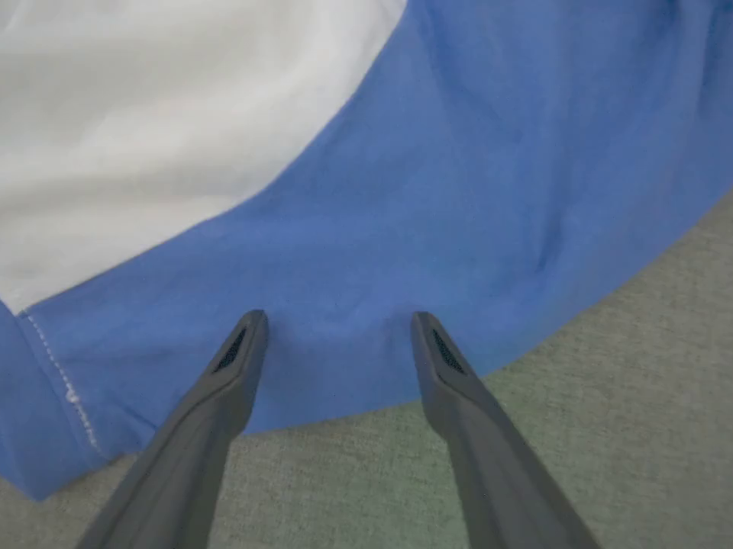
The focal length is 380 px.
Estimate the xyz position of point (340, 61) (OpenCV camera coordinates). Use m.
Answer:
(-0.008, -0.063, 0.110)

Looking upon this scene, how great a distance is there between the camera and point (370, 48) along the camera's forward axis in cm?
11.1

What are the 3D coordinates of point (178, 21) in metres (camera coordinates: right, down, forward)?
(-0.056, -0.076, 0.107)

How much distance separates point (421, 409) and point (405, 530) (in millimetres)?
32

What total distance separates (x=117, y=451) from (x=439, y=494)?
92mm

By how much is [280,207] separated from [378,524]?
0.304 feet

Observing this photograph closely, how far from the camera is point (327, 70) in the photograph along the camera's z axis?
110 mm

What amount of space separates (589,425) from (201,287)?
0.393ft

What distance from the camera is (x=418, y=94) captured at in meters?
0.112

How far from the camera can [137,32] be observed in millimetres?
105

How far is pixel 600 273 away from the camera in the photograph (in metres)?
0.115

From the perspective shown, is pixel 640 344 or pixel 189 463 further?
pixel 640 344

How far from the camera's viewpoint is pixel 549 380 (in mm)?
114

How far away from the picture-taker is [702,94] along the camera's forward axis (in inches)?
4.78

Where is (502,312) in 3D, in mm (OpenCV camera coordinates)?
(38, 11, 110)

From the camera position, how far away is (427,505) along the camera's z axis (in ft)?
0.345

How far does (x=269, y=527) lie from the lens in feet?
0.327

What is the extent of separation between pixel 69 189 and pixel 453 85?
0.117 meters

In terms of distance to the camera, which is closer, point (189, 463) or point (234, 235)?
point (189, 463)

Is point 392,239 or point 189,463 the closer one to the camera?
point 189,463

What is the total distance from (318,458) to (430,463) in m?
0.031
